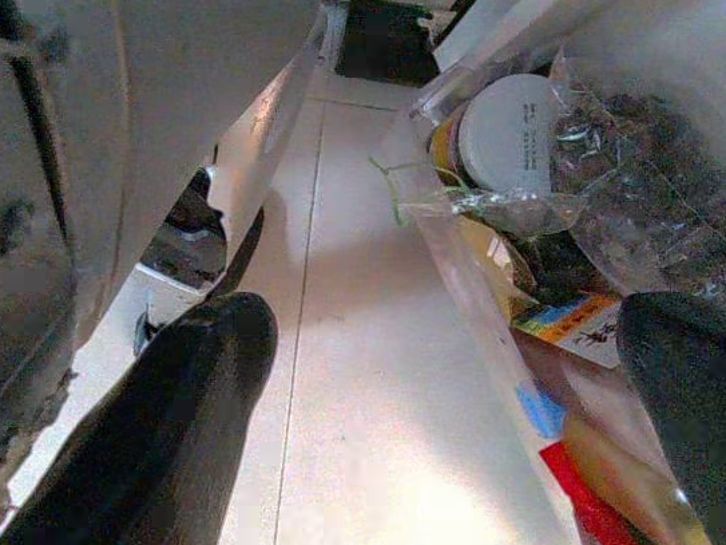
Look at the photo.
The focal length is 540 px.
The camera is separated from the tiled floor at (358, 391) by 57.1cm.
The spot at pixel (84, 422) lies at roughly 6.6cm from the camera.
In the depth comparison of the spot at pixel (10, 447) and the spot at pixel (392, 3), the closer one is the spot at pixel (10, 447).
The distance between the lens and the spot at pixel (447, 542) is 53.5cm.
